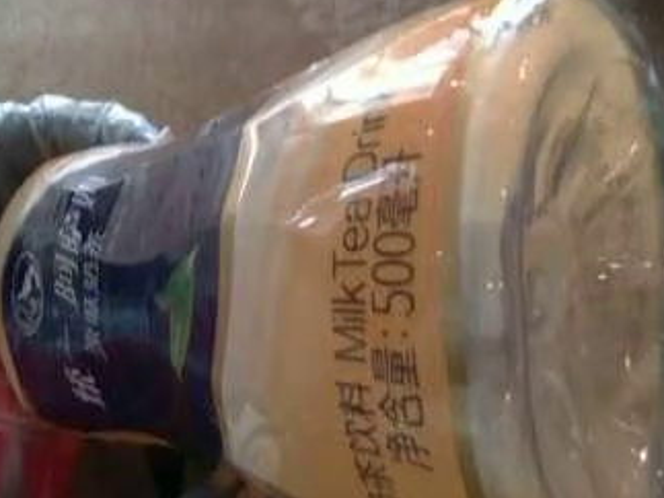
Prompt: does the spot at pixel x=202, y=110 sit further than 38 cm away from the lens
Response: Yes.

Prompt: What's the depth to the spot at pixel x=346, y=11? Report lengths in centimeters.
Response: Approximately 81.2 cm.

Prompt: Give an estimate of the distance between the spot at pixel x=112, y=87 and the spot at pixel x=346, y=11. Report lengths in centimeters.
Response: Approximately 28.7 cm.

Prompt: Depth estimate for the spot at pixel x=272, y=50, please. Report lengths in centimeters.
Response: Approximately 77.0 cm.

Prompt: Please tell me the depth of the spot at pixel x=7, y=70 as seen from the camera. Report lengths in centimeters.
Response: Approximately 72.9 cm.

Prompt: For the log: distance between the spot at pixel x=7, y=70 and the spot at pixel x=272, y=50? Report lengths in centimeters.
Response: Approximately 30.0 cm.

